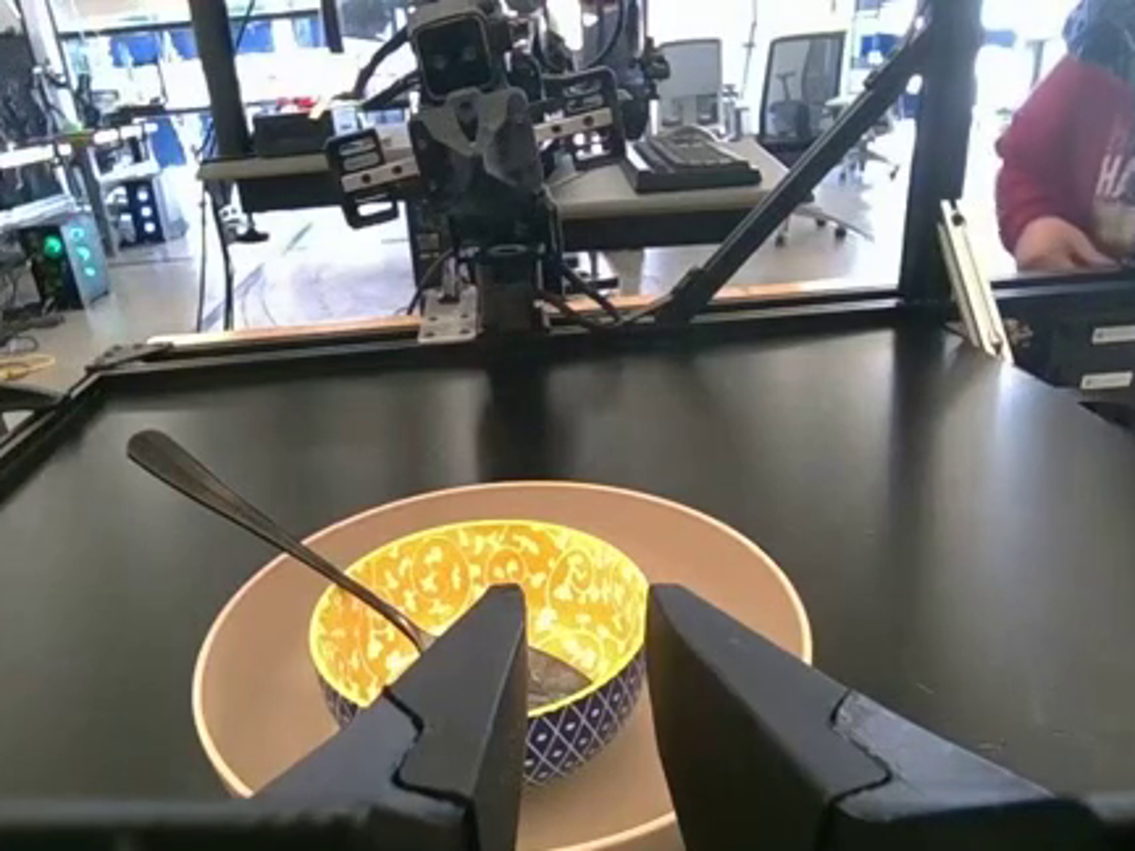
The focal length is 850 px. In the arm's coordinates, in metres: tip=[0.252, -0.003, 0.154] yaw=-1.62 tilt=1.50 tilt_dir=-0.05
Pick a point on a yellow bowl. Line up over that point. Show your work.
Yellow bowl: at (440, 566)
Where the gripper would land: below the picture
Error right in the picture ≈ -0.048 m
Error up in the picture ≈ 0.205 m
Picture right, in the arm's axes = (cos(yaw), sin(yaw)) = (cos(-1.62), sin(-1.62)) = (-0.049, -0.999)
Picture up, in the arm's axes = (-sin(yaw), cos(yaw)) = (0.999, -0.049)
Move = error right × picture right + error up × picture up = -0.048 × (-0.049, -0.999) + 0.205 × (0.999, -0.049) = (0.207, 0.038) m
Target = tip + move = (0.252, -0.003) + (0.207, 0.038) = (0.459, 0.035) m
Distance to move = √(0.207² + 0.038²) = 0.210 m
Already lined up (within 0.02 m)? 0.210 ≥ 0.02, so no
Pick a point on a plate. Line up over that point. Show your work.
Plate: at (621, 802)
Where the gripper would land: below the picture
Error right in the picture ≈ 0.013 m
Error up in the picture ≈ 0.122 m
Picture right, in the arm's axes = (cos(yaw), sin(yaw)) = (cos(-1.62), sin(-1.62)) = (-0.049, -0.999)
Picture up, in the arm's axes = (-sin(yaw), cos(yaw)) = (0.999, -0.049)
Move = error right × picture right + error up × picture up = 0.013 × (-0.049, -0.999) + 0.122 × (0.999, -0.049) = (0.121, -0.019) m
Target = tip + move = (0.252, -0.003) + (0.121, -0.019) = (0.373, -0.022) m
Distance to move = √(0.121² + (-0.019)²) = 0.122 m
Already lined up (within 0.02 m)? 0.122 ≥ 0.02, so no
